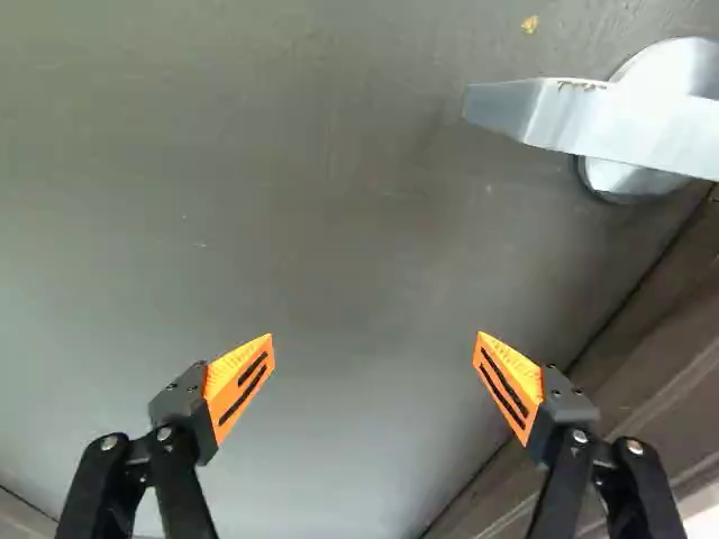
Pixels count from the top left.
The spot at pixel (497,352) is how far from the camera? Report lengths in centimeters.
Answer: 15.4 centimeters.
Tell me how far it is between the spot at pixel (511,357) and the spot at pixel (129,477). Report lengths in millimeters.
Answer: 180 millimeters.
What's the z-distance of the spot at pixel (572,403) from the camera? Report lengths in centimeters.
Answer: 11.0 centimeters.
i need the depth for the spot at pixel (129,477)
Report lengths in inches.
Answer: 3.9 inches.
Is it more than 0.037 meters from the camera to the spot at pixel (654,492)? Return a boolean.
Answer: True
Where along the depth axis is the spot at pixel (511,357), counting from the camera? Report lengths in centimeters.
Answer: 14.7 centimeters.
